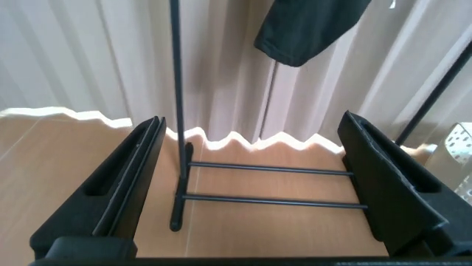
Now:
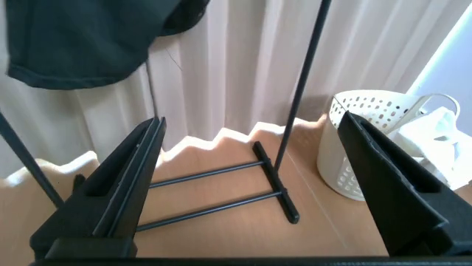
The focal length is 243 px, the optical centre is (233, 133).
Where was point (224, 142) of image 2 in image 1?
[314, 147]
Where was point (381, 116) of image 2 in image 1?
out of view
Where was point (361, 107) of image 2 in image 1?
out of view
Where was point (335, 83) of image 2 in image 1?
[449, 115]
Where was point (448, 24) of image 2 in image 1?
out of view
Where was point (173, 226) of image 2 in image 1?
[262, 206]
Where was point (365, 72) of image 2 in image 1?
out of view
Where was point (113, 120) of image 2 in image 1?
[229, 103]
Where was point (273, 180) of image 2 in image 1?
[360, 193]
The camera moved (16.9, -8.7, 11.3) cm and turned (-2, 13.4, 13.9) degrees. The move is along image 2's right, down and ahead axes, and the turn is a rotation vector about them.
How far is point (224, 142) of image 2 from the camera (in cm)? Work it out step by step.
Same point in image 1: (314, 147)
Lens distortion: small
Corrected for the turn = (314, 147) rotated by (2, -13.4, -13.9) degrees = (255, 126)
Disparity in x = 255 - 224 = 31 px
Pixels from centre = 255 - 233 = 22 px
Depth = (focal length * move right - pixels from centre * move ahead) / disparity = (243 * 16.9 - 22 * 11.3) / 31 = (4106.7 - 248.6) / 31 = 3858.1 / 31 = 124.5 cm
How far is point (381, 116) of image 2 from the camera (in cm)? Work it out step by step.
Same point in image 1: out of view, so can't triangulate
Depth by eye ~ 110.1 cm
